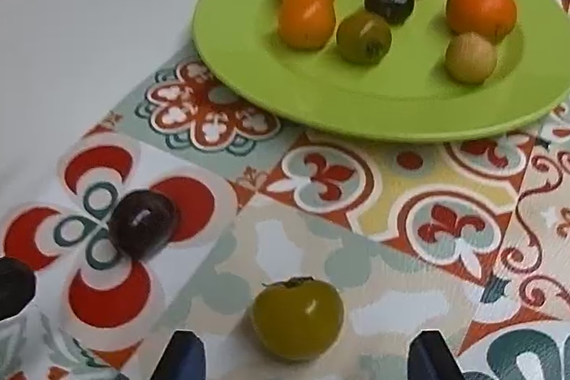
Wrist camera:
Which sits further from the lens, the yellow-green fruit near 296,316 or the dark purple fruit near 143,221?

The dark purple fruit is further away.

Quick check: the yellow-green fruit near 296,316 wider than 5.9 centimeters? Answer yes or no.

No

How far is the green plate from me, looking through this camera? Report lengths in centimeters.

I'd estimate 23.2 centimeters.

